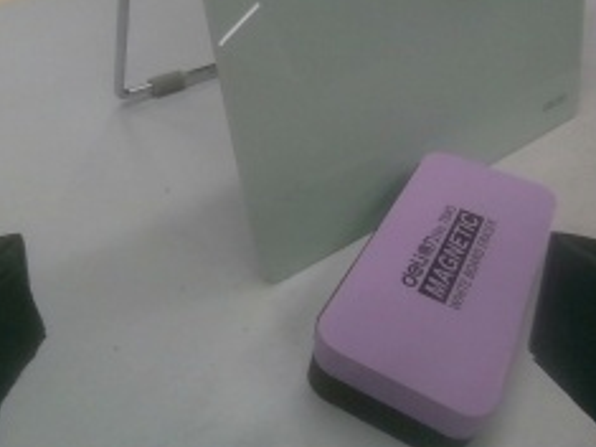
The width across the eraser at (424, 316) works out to 5 centimetres.
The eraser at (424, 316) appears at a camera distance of 16 centimetres.
